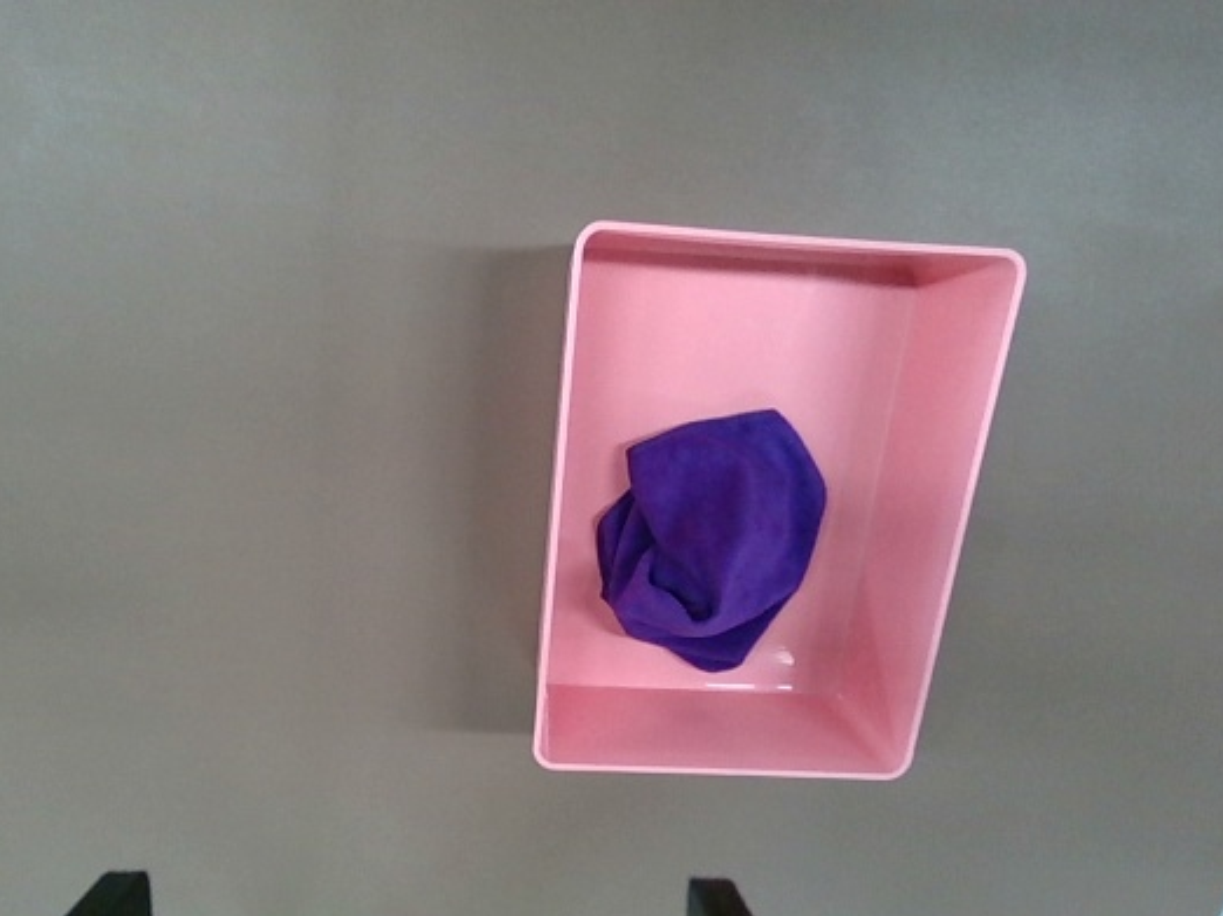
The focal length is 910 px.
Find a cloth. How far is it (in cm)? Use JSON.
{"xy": [713, 547], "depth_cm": 56.4}
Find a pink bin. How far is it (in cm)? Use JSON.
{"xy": [957, 542], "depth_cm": 52.2}
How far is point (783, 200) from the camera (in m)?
0.550
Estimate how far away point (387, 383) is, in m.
0.578
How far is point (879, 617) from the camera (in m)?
0.607
